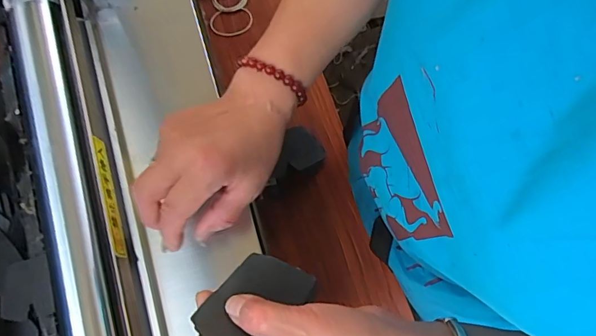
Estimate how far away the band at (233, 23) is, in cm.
64.6
